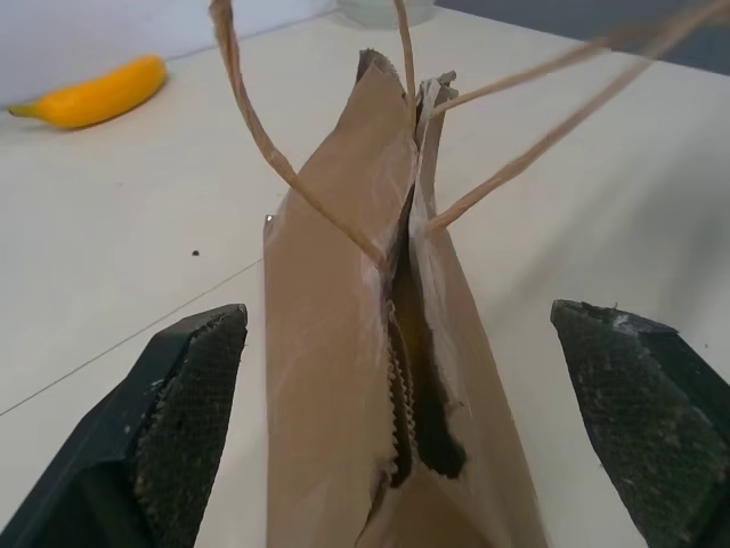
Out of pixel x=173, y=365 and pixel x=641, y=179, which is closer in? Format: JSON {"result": "pixel x=173, y=365"}
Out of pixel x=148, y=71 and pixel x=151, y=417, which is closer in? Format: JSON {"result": "pixel x=151, y=417"}
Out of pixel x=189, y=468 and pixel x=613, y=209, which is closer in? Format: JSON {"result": "pixel x=189, y=468"}
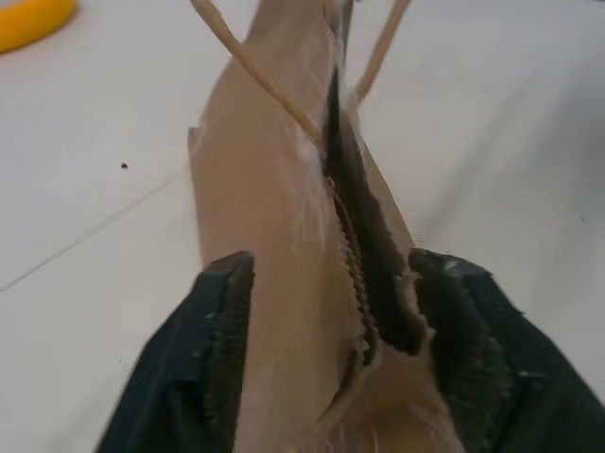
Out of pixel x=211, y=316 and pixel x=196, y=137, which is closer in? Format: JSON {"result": "pixel x=211, y=316"}
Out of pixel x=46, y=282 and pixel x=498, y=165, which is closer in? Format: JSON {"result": "pixel x=46, y=282"}
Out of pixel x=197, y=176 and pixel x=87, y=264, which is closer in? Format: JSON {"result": "pixel x=87, y=264"}
